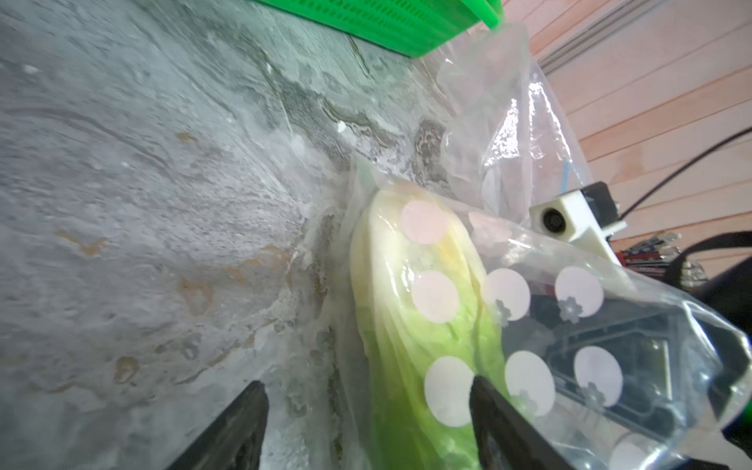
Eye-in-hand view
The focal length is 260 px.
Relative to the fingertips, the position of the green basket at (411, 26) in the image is higher.
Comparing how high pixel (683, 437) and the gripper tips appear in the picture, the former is lower.
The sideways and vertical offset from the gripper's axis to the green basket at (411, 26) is 40 mm right and 145 mm up.
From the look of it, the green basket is 249 mm from the camera.
